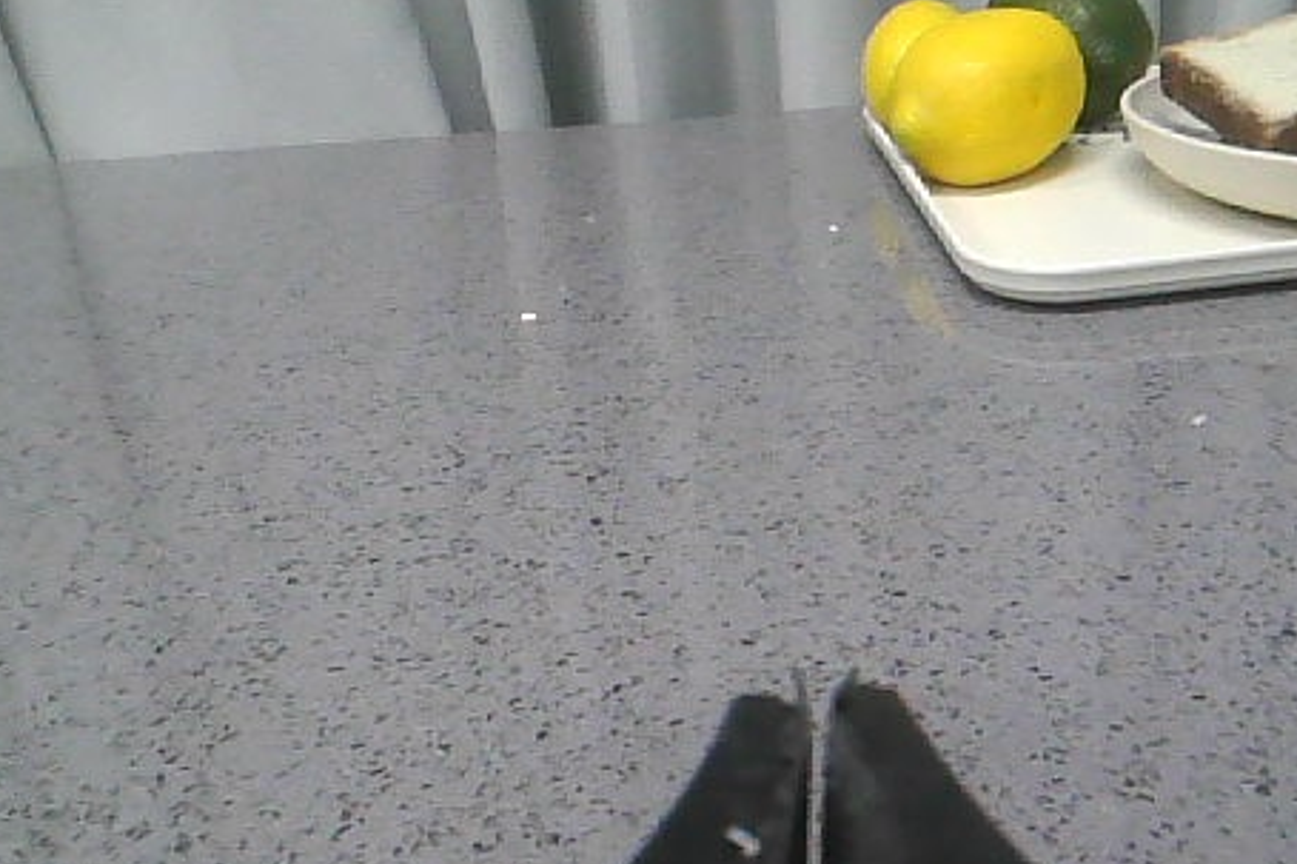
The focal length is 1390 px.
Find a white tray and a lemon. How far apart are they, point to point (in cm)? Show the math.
White tray: pixel (1096, 226), depth ≈ 48.3 cm
Lemon: pixel (987, 92), depth ≈ 50.4 cm
Difference across the image ≈ 6.2 cm
Depth difference = 50.4 - 48.3 = 2.1 cm
Distance = √(difference across the image² + depth difference²) = √(6.2² + 2.1²) = 6.5 cm
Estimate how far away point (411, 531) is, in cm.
31.8
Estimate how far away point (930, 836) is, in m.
0.091
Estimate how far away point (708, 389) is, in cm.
38.0
